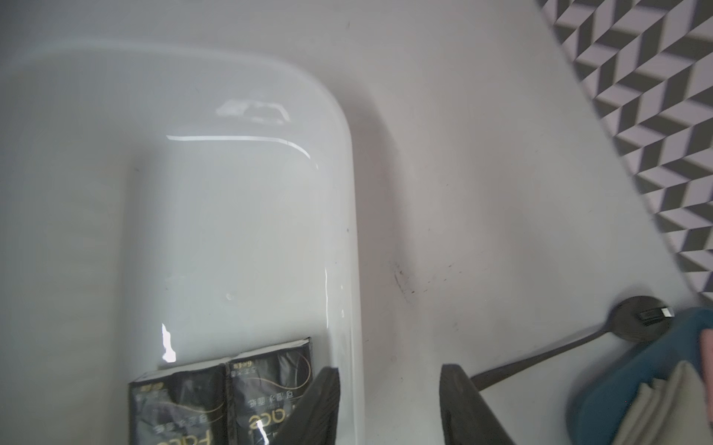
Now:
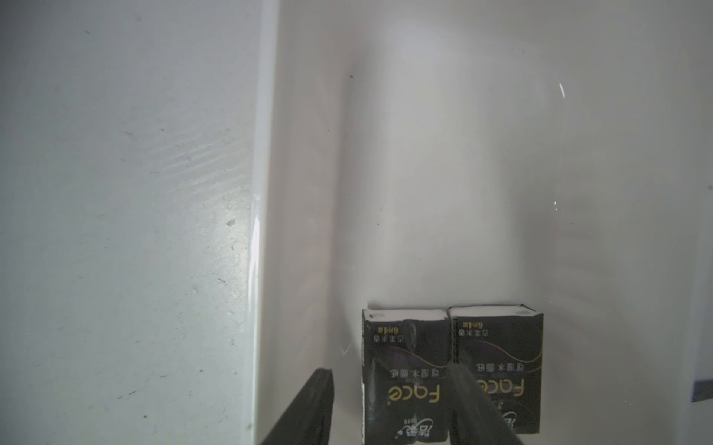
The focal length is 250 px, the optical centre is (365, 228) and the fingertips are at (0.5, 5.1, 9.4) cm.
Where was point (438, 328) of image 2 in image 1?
[208, 375]
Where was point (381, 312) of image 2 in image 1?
[159, 372]
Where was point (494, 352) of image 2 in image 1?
[264, 386]
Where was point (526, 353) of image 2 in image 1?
[294, 380]
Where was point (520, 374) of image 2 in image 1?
[290, 401]
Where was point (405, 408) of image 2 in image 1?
out of view
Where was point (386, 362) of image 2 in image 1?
[150, 419]
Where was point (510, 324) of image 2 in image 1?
[279, 357]
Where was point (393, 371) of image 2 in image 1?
[157, 427]
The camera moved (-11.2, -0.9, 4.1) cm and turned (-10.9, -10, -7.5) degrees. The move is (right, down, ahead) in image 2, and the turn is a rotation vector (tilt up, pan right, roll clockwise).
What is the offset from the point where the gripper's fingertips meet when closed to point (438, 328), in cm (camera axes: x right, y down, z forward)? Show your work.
Match in image 1: (208, 375)
Lens distortion: small
Without the rotation = (208, 375) rotated by (10.9, 10, 7.5) degrees = (261, 292)
Disparity in x = 261 - 438 = -177 px
Pixels from centre = 261 - 365 = -104 px
Depth = (focal length * move right - pixels from centre * move ahead) / disparity = (250 * (-11.2) - (-104) * 4.1) / (-177) = (-2800 - (-426.4)) / (-177) = -2373.6 / (-177) = 13.4 cm
Right of the camera ≈ 3.8 cm
Down from the camera ≈ 5.0 cm
From the fingertips = (right, down, depth) - fingertips = (3.8, 5.0, 13.4) - (0.5, 5.1, 9.4) = (3.3, -0.1, 4.0) cm
Is that point where the fingertips would close? no
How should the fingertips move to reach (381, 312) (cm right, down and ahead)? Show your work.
Match in image 1: (159, 372)
Lens distortion: small
Without the rotation = (159, 372) rotated by (10.9, 10, 7.5) degrees = (224, 283)
Disparity in x = 224 - 381 = -157 px
Pixels from centre = 224 - 365 = -141 px
Depth = (focal length * move right - pixels from centre * move ahead) / disparity = (250 * (-11.2) - (-141) * 4.1) / (-157) = (-2800 - (-578.1)) / (-157) = -2221.9 / (-157) = 14.2 cm
Right of the camera ≈ 0.8 cm
Down from the camera ≈ 4.4 cm
From the fingertips = (right, down, depth) - fingertips = (0.8, 4.4, 14.2) - (0.5, 5.1, 9.4) = (0.3, -0.7, 4.8) cm
Is that point where the fingertips would close? no
